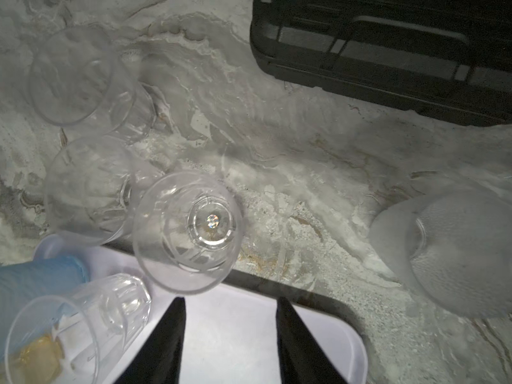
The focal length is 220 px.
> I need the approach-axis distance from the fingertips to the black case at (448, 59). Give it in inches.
4.7 in
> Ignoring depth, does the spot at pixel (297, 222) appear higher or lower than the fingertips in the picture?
higher
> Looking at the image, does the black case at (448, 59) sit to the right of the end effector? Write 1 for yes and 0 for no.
1
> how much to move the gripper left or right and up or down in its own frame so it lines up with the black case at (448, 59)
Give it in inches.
right 6.3 in, up 3.8 in
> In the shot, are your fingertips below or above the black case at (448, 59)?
below
